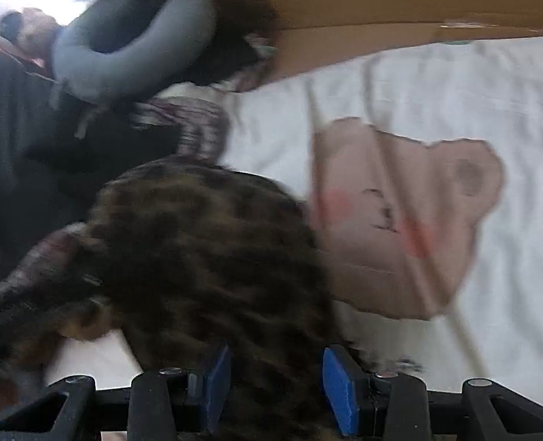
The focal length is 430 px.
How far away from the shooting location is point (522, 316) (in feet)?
0.751

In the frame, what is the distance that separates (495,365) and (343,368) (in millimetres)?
176

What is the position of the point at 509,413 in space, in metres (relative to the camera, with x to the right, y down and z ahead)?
(0.048, 0.038, 0.070)

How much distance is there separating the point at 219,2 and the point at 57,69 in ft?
0.986

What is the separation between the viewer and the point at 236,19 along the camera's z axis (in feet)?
2.144

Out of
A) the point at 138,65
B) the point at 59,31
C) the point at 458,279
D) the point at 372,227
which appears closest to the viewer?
the point at 458,279

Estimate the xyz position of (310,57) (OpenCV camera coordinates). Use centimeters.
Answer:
(5.3, -22.9, 56.9)

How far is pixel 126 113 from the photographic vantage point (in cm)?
59.0

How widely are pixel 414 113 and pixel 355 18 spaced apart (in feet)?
0.880

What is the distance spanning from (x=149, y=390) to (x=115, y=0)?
0.773 m

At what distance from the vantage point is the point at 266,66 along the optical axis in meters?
0.626

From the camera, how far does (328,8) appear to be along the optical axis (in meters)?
0.576

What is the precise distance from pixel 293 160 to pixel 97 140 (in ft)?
1.035

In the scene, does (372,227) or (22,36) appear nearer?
(372,227)

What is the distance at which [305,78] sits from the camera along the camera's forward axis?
49.5 cm

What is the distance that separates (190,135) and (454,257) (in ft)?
1.214

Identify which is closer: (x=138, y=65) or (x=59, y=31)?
(x=138, y=65)

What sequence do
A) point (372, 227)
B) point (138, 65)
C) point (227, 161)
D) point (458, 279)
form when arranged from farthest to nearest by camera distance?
point (138, 65) → point (227, 161) → point (372, 227) → point (458, 279)

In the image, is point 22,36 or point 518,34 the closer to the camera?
point 518,34

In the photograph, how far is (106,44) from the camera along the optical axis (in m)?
0.646

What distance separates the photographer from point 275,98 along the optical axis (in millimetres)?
508

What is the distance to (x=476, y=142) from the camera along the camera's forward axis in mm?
315

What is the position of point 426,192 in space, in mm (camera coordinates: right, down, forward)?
(121, -23, 321)
